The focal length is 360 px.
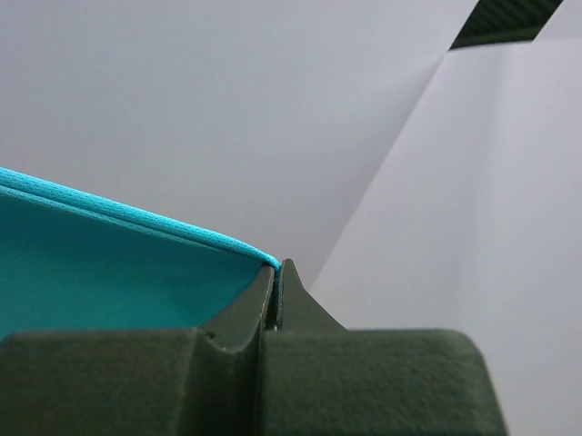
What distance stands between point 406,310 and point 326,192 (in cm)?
29.2

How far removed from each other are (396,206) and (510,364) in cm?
34.6

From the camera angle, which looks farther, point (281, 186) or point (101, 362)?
point (281, 186)

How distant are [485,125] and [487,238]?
7.94 inches

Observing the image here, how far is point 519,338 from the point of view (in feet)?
1.81

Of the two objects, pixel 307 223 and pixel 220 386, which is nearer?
pixel 220 386

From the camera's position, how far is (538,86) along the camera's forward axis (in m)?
0.58

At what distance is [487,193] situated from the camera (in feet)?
2.03

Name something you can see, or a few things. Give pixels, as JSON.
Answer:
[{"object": "teal hem", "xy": [118, 262]}]

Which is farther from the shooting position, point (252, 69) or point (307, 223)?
point (307, 223)

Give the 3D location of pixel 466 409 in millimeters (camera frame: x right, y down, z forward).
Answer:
(14, 16, 29)

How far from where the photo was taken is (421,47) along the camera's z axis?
0.68 m

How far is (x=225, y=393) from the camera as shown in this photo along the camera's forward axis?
5.1 centimetres

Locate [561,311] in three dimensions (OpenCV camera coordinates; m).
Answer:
(0.393, 0.132, 0.520)

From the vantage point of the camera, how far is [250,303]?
97 millimetres

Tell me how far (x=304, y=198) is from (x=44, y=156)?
475 mm

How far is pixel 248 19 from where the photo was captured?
1.903ft

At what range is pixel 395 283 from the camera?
28.91 inches
